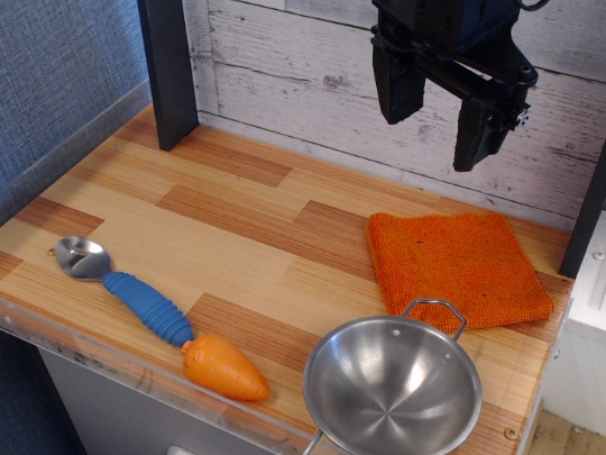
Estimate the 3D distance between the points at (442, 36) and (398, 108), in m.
0.07
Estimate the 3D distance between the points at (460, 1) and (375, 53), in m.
0.07
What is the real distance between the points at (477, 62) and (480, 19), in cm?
2.1
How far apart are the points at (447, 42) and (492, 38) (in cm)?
2.4
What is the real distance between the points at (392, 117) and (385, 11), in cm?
6.0
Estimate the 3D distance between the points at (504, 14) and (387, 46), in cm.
6.0
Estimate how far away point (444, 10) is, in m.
0.31
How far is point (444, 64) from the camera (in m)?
0.34
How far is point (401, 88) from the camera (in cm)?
37.4
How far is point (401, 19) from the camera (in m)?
0.34
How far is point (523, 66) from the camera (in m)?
0.31
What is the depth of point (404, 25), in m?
0.34
